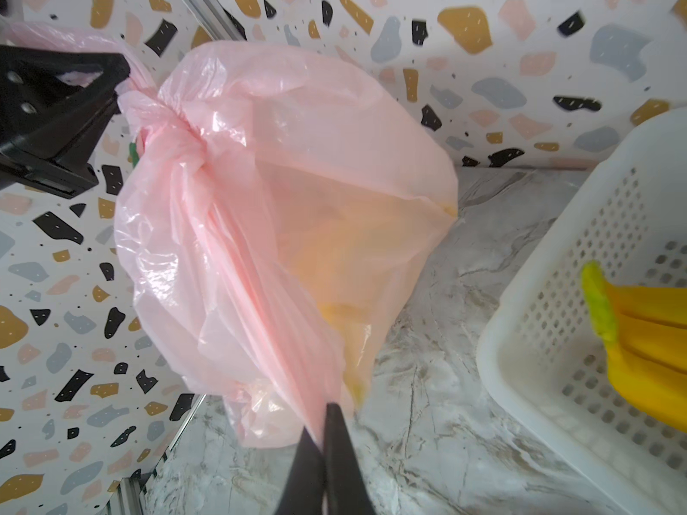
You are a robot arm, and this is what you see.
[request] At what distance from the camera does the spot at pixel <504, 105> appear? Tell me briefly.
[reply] 366 millimeters.
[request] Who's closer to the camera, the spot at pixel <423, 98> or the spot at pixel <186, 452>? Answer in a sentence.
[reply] That would be the spot at pixel <423, 98>.
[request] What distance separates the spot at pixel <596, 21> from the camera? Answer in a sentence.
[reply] Its depth is about 265 millimeters.
